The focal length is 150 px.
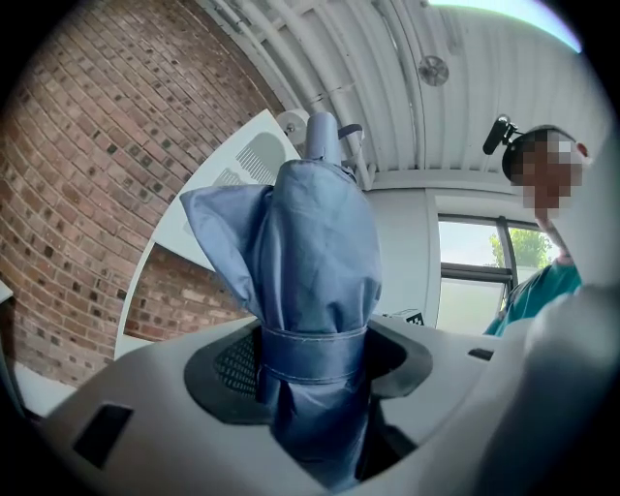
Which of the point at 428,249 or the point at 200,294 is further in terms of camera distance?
the point at 428,249

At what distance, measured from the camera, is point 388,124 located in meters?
1.054

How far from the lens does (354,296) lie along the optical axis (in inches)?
2.50

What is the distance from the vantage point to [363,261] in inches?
2.67

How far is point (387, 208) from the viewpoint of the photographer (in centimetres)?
145.3

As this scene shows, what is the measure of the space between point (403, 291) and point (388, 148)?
1.448 metres

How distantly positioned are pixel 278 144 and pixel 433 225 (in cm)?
144.7

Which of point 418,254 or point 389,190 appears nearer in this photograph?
point 418,254

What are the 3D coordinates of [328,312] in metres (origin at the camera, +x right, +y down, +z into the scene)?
(0.009, 0.028, 0.061)

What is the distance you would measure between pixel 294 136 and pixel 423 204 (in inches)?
54.97

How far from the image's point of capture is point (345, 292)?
63 millimetres

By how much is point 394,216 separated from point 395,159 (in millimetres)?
686

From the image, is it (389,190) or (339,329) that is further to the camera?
(389,190)

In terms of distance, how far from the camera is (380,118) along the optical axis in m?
1.035

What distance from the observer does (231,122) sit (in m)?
0.626

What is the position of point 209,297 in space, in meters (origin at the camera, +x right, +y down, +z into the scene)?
(-0.522, 0.262, 0.671)

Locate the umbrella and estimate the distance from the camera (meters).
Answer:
(313,261), 0.063 meters

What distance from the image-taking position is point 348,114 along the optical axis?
852mm
